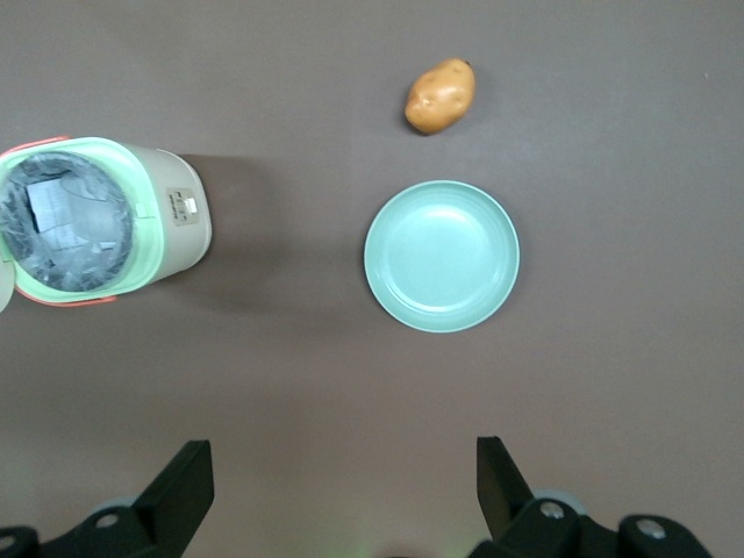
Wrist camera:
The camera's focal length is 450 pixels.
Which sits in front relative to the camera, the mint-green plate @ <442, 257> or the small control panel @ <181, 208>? I'd say the small control panel.
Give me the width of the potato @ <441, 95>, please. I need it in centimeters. Around 6.4 centimeters across.
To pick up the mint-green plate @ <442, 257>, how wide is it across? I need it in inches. The mint-green plate @ <442, 257>: about 8.0 inches.
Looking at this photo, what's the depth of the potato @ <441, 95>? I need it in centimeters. 51.2 centimeters, roughly.
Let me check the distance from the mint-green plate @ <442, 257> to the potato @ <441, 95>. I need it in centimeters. The distance is about 20.0 centimeters.
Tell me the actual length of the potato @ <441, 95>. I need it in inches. It's about 3.6 inches long.
